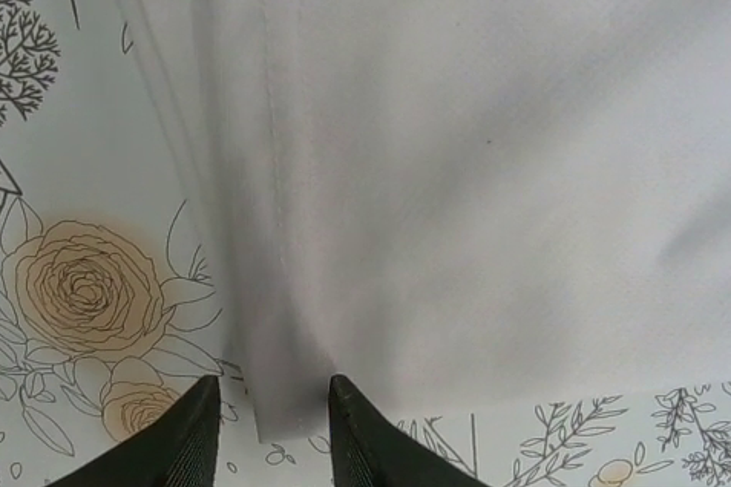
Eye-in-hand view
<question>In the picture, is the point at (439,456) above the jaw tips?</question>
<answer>No.</answer>
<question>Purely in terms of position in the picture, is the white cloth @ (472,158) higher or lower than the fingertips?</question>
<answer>Higher.</answer>
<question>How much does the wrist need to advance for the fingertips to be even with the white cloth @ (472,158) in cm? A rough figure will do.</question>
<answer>About 3cm.</answer>
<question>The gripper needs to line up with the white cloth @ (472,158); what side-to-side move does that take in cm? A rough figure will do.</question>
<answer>Right 4cm.</answer>
